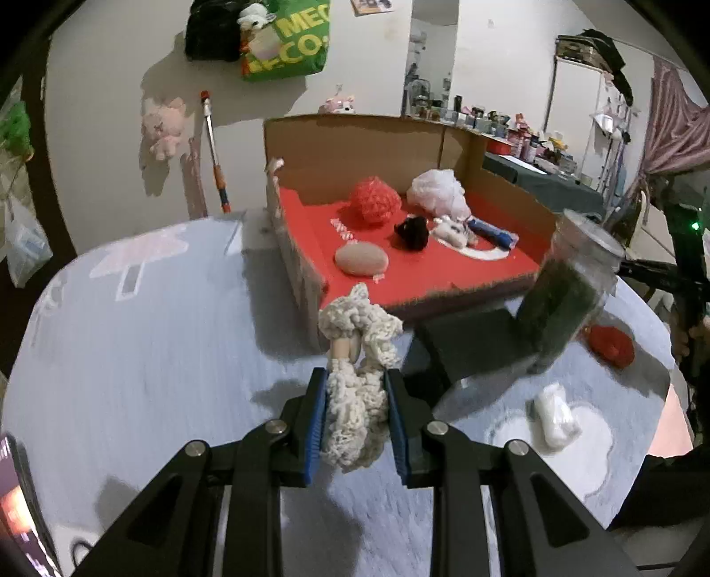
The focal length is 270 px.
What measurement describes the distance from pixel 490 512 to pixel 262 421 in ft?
0.49

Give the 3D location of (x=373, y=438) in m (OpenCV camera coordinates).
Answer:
(0.007, 0.050, 0.096)

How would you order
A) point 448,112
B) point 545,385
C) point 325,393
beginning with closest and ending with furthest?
point 325,393
point 545,385
point 448,112

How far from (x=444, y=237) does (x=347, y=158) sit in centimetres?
17.7

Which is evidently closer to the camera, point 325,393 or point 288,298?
point 325,393

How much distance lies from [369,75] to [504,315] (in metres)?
1.30

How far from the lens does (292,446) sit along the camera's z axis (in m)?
0.07

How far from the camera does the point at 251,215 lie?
0.35 m

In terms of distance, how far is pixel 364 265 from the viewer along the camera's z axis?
260 millimetres

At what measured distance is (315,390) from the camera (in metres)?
0.10

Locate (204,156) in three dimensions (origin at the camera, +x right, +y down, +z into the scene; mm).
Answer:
(-622, -626, 869)

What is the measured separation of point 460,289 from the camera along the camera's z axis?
0.19m

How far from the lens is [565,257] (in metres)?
0.14

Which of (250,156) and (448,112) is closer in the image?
(250,156)

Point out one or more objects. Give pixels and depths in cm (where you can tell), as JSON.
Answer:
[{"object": "red soft ball", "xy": [610, 346]}, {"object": "red-lined cardboard box", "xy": [306, 266], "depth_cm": 16.4}, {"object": "black box", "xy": [466, 346], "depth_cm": 12.8}, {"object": "phone", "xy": [18, 506]}, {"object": "red puff", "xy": [375, 200], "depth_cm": 30.8}]

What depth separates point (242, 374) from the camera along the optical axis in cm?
17.4

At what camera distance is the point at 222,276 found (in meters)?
0.25

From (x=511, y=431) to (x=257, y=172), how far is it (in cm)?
125.4
